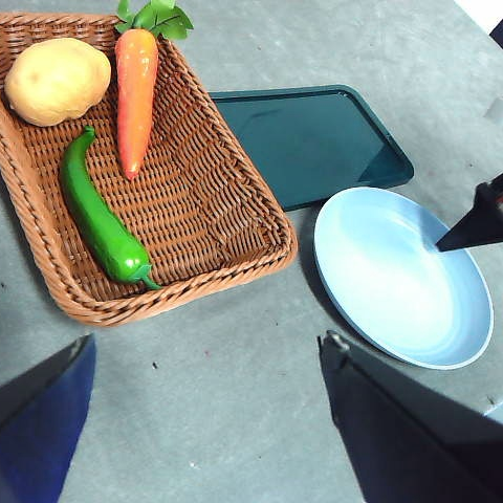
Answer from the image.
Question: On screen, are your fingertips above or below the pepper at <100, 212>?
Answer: The fingertips appear below the pepper at <100, 212> in the picture.

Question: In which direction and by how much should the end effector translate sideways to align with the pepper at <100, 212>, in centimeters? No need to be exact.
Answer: Maybe 8 cm to the left.

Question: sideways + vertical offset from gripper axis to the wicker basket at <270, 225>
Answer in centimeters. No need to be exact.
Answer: Go 5 cm to the right and 4 cm down.

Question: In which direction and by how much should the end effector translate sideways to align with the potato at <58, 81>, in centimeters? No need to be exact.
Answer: Maybe 12 cm to the left.

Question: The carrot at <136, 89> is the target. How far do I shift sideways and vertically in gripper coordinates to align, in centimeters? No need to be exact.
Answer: The alignment correction needed for the carrot at <136, 89> in the gripper's own frame is 6 cm to the left and 6 cm up.

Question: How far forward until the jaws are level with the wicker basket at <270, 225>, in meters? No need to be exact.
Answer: Something like 0.26 m.

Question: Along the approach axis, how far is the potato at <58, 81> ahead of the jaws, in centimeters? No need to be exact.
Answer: 30 cm more.

